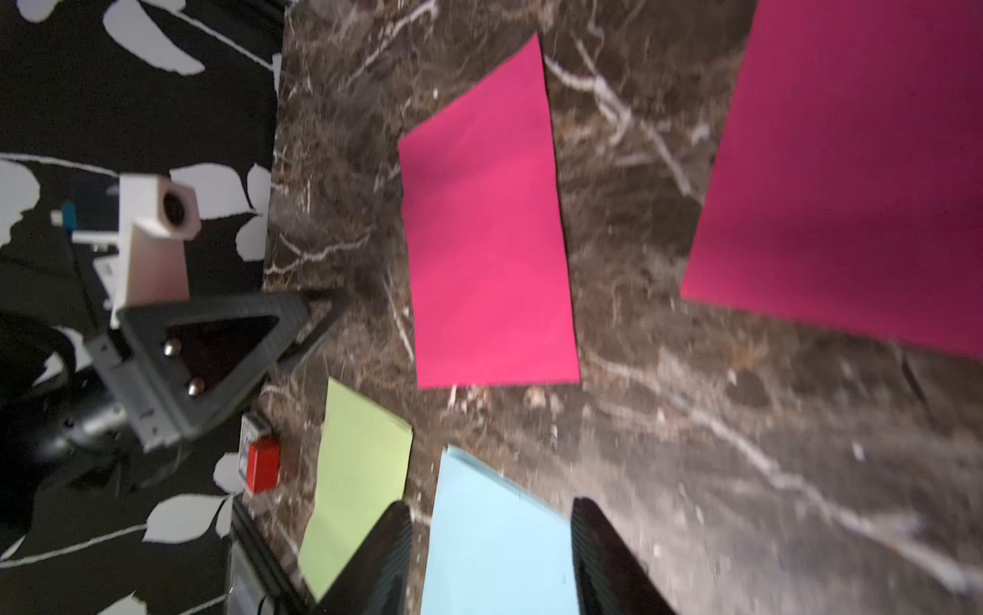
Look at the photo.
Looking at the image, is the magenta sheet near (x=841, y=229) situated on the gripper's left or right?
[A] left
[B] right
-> [B] right
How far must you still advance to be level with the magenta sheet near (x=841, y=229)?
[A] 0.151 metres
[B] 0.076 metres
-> [B] 0.076 metres
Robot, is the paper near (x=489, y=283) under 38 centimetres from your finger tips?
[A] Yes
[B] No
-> [A] Yes
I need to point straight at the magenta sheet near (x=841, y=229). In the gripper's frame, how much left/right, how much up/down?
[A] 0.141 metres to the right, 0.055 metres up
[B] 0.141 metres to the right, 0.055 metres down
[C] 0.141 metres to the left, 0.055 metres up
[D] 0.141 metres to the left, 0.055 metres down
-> [A] 0.141 metres to the right, 0.055 metres up
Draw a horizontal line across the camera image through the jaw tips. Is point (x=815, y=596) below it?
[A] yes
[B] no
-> [A] yes
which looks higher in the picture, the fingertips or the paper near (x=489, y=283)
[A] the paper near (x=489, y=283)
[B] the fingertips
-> [A] the paper near (x=489, y=283)
